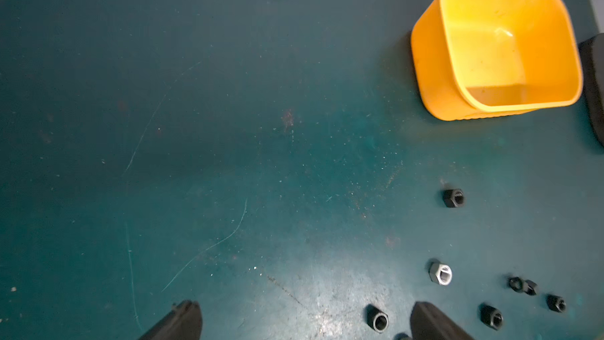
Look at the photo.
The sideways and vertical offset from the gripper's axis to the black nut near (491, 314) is 9.7 inches right and 7.4 inches down.
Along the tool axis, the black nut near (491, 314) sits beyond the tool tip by 5.2 inches.
